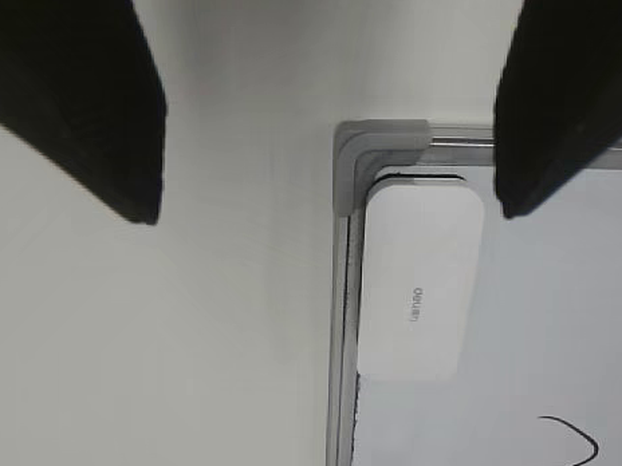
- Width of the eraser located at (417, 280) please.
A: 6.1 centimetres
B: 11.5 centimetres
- A
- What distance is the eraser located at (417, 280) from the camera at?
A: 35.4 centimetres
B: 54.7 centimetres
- A
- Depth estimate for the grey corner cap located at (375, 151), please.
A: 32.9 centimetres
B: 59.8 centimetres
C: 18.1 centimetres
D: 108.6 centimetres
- A
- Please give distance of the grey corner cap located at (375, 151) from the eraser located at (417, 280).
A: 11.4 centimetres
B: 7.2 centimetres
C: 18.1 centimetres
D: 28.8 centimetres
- B
